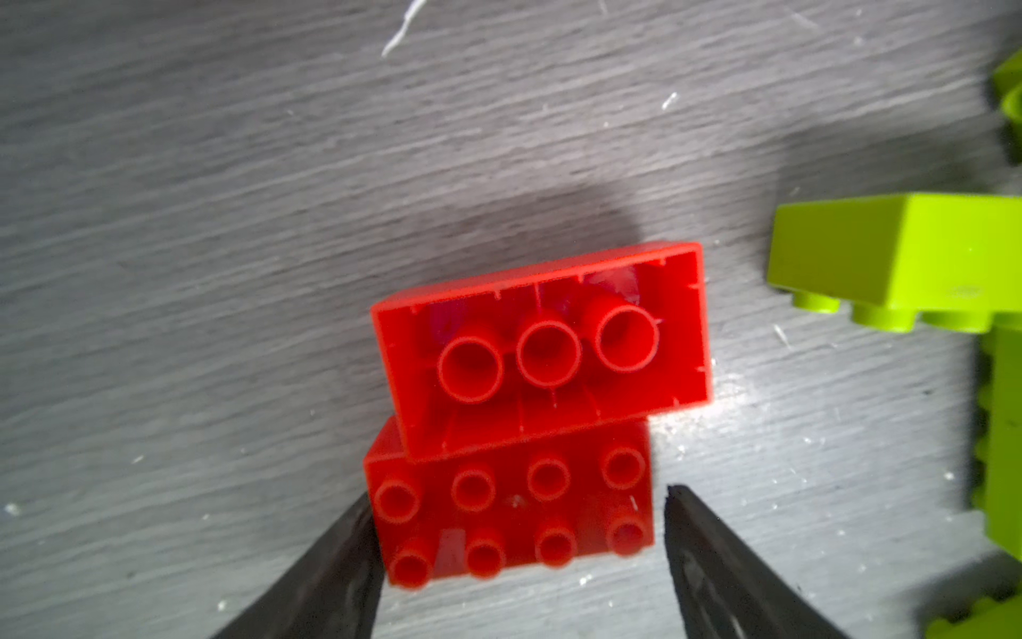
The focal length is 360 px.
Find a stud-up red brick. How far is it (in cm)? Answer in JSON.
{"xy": [509, 514], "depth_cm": 8.0}
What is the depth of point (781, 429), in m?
0.103
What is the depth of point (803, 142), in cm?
8.9
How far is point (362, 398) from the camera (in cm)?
9.4
